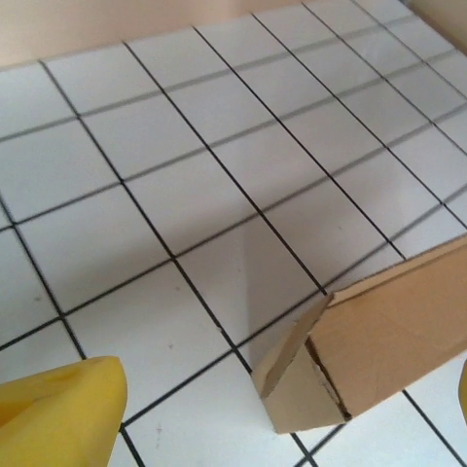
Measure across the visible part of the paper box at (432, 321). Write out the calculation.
Actual span ≈ 5.4 cm
Edges: (398, 265), (453, 356)
Span in the image = √((453 - 398)² + (356 - 265)²) = 106 px
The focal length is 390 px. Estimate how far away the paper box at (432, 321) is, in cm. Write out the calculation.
Depth = focal length × actual span / span in the image = 390 × 5.4 / 106 = 19.9 cm
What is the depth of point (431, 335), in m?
0.199
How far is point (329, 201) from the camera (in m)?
0.424
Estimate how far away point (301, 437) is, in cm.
29.9
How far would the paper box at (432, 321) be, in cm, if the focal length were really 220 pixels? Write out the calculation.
Depth = focal length × actual span / span in the image = 220 × 5.4 / 106 = 11.2 cm
